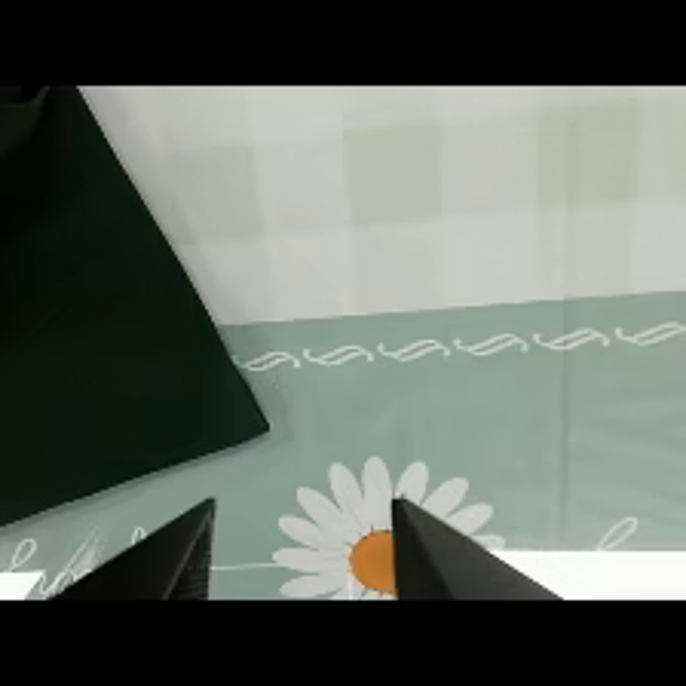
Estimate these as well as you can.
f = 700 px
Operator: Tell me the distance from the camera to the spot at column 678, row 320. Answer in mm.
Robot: roughly 320 mm
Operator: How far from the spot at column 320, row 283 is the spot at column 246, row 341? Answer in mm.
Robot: roughly 47 mm
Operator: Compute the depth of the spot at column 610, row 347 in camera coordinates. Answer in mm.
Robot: roughly 327 mm
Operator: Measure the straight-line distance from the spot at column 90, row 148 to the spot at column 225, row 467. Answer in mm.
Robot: roughly 168 mm
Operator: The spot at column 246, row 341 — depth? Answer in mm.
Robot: roughly 344 mm
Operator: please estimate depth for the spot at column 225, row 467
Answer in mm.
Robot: roughly 369 mm
